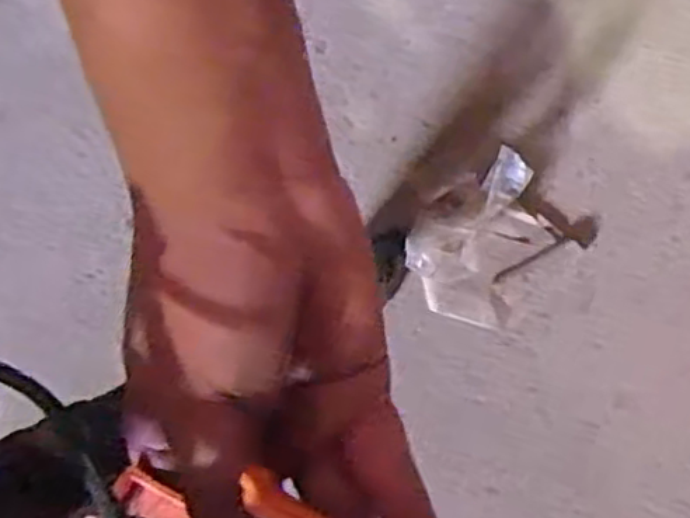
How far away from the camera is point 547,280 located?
40.5cm

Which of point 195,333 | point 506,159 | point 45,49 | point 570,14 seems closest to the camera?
point 195,333

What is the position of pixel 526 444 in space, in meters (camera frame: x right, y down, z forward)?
(0.086, 0.087, 0.394)

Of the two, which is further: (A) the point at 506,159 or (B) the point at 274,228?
(A) the point at 506,159

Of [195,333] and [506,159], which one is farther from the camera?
[506,159]

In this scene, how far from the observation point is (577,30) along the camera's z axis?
42.8cm

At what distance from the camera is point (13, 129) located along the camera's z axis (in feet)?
1.54

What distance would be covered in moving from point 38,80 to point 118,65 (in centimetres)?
24.0

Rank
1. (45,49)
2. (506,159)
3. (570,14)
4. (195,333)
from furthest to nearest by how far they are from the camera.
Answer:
(45,49) → (570,14) → (506,159) → (195,333)

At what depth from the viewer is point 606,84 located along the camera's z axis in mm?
420

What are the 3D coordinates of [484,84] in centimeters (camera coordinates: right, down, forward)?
(7.3, -9.1, 43.4)

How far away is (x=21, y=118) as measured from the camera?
47.0 centimetres

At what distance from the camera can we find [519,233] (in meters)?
0.41

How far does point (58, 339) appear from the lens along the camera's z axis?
0.48 m

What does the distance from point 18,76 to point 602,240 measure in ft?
1.03

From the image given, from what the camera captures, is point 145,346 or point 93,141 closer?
point 145,346

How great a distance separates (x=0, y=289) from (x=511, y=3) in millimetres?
303

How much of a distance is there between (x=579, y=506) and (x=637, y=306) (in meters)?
0.10

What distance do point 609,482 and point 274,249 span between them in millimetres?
227

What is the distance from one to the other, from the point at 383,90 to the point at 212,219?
0.671 ft

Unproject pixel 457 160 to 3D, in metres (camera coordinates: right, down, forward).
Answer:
(0.058, -0.050, 0.426)

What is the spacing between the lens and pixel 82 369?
0.48m

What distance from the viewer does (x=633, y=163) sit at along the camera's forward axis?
411mm
